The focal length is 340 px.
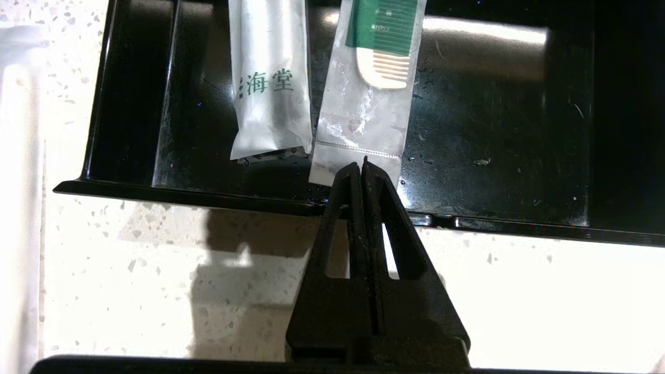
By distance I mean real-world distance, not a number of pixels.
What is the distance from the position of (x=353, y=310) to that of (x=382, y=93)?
11.0cm

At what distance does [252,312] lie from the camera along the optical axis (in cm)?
15.1

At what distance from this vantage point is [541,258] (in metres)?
0.16

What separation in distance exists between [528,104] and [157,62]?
17.7 centimetres

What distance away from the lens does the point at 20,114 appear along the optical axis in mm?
156

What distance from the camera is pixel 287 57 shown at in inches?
5.47

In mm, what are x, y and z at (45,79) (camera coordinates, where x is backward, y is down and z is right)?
(-164, -54, -140)

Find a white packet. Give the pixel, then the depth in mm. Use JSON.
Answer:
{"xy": [270, 82], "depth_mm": 138}

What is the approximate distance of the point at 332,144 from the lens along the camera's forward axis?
153 mm

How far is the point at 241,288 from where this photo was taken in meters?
0.15

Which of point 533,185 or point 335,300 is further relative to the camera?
point 533,185

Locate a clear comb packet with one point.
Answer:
[371,94]

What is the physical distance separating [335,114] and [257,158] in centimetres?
4.0

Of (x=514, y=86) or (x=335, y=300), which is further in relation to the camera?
(x=514, y=86)

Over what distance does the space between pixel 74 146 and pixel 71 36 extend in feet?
0.19

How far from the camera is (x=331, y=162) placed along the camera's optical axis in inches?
6.01

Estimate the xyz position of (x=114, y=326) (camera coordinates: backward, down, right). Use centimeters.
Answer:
(-15.0, 6.1, -9.7)

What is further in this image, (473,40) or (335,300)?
(473,40)

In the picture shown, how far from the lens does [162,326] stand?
15.0 cm
